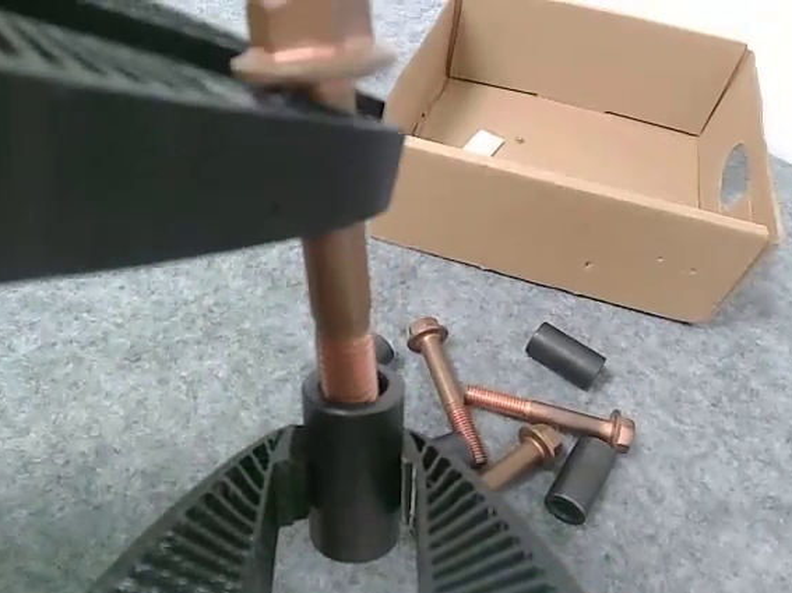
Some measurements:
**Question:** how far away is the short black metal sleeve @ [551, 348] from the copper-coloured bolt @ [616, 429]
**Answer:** In the real scene, the copper-coloured bolt @ [616, 429] and the short black metal sleeve @ [551, 348] are separated by 4.8 cm, point to point.

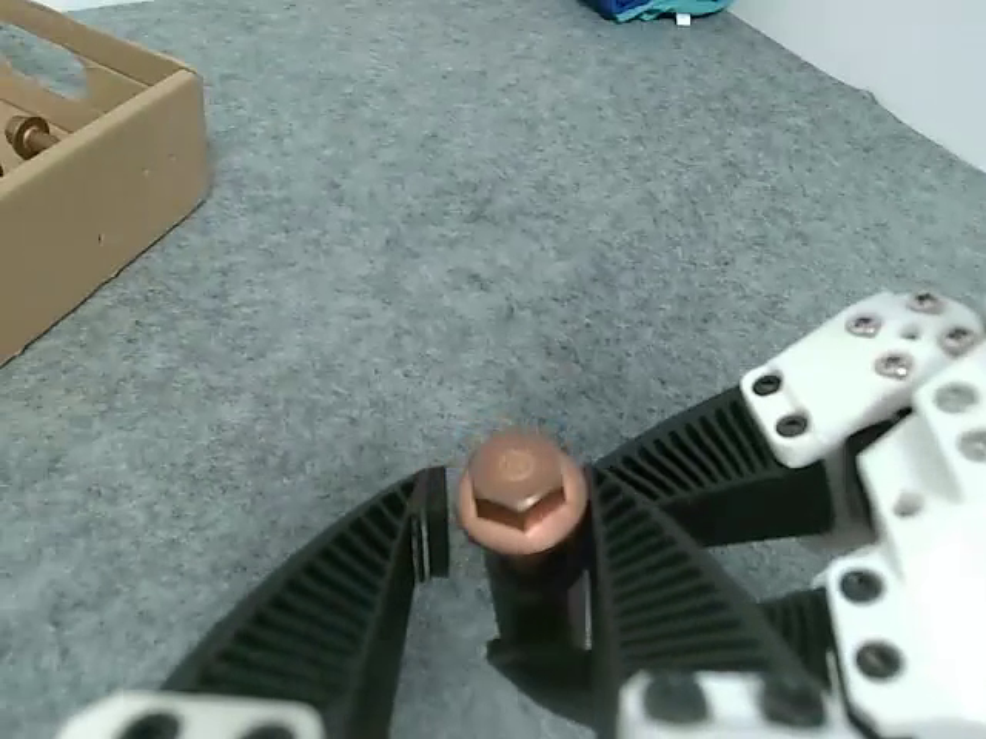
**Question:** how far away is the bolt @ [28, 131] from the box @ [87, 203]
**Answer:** In the real scene, the box @ [87, 203] and the bolt @ [28, 131] are separated by 9.4 cm, point to point.

